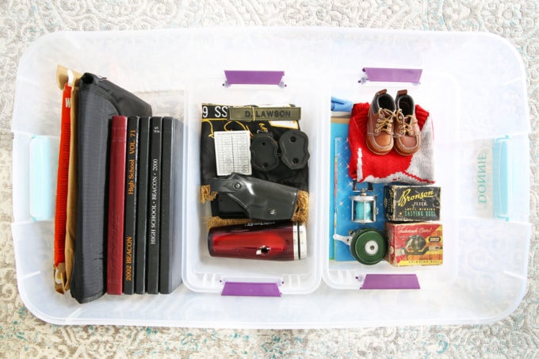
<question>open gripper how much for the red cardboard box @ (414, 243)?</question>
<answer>9.6 cm.</answer>
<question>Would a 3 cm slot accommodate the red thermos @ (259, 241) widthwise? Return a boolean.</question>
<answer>False</answer>
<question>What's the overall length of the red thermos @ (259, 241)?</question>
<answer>17.2 cm.</answer>
